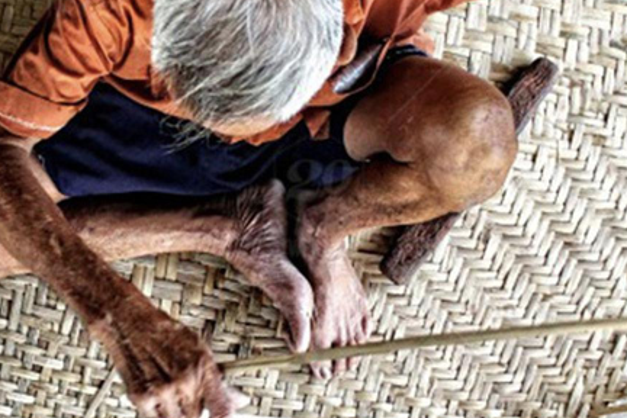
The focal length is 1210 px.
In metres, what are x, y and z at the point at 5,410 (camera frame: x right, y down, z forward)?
(-0.44, 0.28, 1.73)

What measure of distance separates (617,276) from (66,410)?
82cm

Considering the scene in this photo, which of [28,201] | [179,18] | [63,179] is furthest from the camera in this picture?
[63,179]

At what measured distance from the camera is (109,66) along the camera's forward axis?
4.44ft

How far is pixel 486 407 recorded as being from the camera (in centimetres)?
178

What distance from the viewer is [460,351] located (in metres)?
1.76

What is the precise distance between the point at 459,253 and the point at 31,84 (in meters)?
0.70

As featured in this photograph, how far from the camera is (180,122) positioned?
154cm

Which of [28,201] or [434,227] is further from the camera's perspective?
[434,227]

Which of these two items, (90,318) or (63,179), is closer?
(90,318)

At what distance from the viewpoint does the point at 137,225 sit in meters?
1.66

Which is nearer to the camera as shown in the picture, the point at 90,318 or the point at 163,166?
the point at 90,318

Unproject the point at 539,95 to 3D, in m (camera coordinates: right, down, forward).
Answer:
(0.32, -0.16, 1.73)

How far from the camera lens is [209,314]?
1.74 metres

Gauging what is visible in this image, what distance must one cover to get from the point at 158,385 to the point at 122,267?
0.57m

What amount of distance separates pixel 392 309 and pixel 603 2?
55 cm

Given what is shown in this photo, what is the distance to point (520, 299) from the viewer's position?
177 centimetres

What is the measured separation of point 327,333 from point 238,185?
0.79ft

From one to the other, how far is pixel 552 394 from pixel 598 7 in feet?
1.89

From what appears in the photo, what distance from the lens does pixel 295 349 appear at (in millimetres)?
1684

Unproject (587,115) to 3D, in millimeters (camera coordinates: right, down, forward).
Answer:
(403, -138, 1773)

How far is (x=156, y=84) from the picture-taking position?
4.39 feet

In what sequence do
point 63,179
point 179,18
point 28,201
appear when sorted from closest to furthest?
point 179,18, point 28,201, point 63,179
